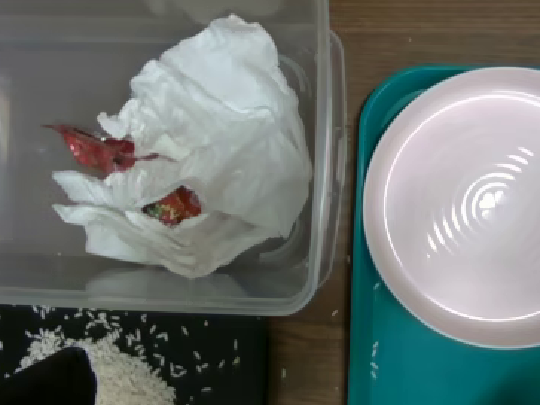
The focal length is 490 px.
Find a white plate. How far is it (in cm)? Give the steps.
Pixel: (506, 197)
Edges: (506, 69), (506, 347)
Size in the image = 347 - 69 = 278 px
Actual size ≈ 18.3 cm
Depth = focal length · actual size / size in the image = 490 · 18.3 / 278 = 32.3 cm
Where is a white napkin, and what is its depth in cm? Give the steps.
Pixel: (209, 115)
Edges: (86, 231), (296, 99)
Size in the image = √((296 - 86)² + (231 - 99)²) = 248 px
Actual size ≈ 16.0 cm
Depth = focal length · actual size / size in the image = 490 · 16.0 / 248 = 31.6 cm
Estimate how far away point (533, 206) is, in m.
0.331
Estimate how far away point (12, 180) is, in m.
0.361
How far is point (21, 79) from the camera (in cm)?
35.9
